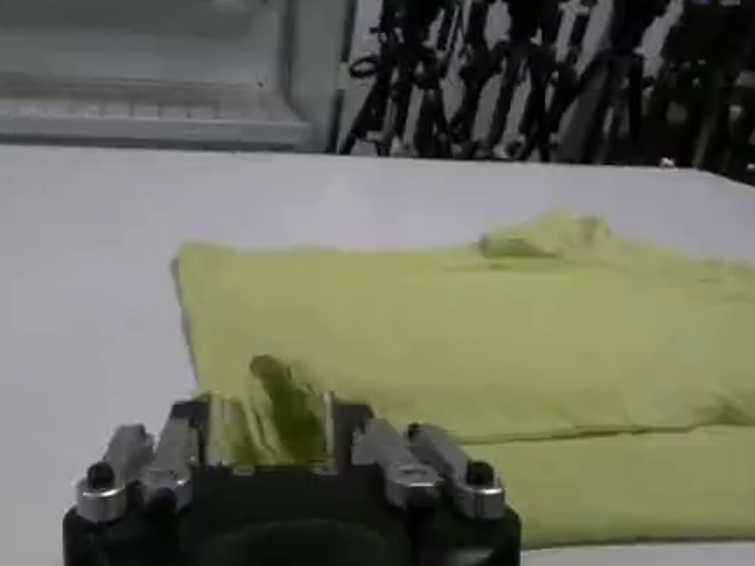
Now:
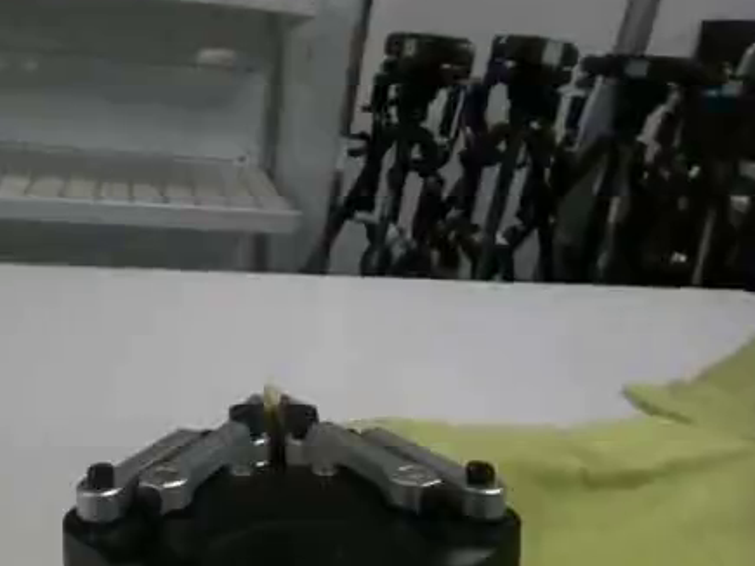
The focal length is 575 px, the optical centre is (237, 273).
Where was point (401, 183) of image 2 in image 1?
[407, 102]
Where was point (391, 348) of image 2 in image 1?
[365, 196]
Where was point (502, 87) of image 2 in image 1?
[502, 5]
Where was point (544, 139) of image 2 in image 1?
[545, 55]
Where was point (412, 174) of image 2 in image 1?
[414, 90]
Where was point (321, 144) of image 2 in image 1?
[329, 69]
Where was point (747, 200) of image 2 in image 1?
[740, 110]
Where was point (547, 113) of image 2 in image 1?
[548, 30]
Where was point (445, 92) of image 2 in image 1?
[444, 11]
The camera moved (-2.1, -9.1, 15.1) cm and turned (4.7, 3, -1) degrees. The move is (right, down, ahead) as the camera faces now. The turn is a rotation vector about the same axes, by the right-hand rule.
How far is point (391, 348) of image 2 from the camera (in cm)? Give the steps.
Same point in image 1: (365, 196)
Lens distortion: small
Corrected for the turn = (365, 196) rotated by (-4.7, -3, 1) degrees = (334, 246)
Shift in y = 246 - 348 = -102 px
Pixels from centre = 246 - 273 = -27 px
Depth = (focal length · move down - pixels from centre · move ahead) / shift = (575 · (-9.1) - (-27) · 15.1) / (-102) = (-5232.5 - (-407.7)) / (-102) = -4824.8 / (-102) = 47.3 cm
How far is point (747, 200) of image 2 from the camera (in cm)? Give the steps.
Same point in image 1: (740, 110)
Lens distortion: small
Corrected for the turn = (740, 110) rotated by (-4.7, -3, 1) degrees = (683, 174)
Shift in x = 683 - 747 = -64 px
Pixels from centre = 683 - 237 = 446 px
Depth = (focal length · move right - pixels from centre · move ahead) / shift = (575 · (-2.1) - 446 · 15.1) / (-64) = (-1207.5 - 6734.6) / (-64) = -7942.1 / (-64) = 124.1 cm
